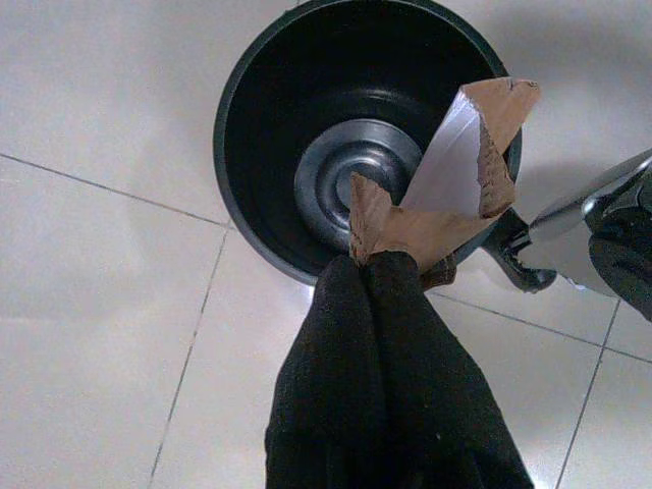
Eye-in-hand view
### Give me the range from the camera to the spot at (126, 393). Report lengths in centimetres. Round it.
Approximately 60 cm.

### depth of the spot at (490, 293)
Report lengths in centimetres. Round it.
The spot at (490, 293) sits about 55 cm away.

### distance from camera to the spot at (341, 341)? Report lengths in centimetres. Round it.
6 cm from the camera.

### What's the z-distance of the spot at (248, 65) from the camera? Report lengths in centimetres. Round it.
Close to 34 cm.

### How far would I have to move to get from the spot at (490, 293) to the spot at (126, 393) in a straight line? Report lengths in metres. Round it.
Somewhere around 0.53 m.

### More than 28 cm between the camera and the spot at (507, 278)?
Yep

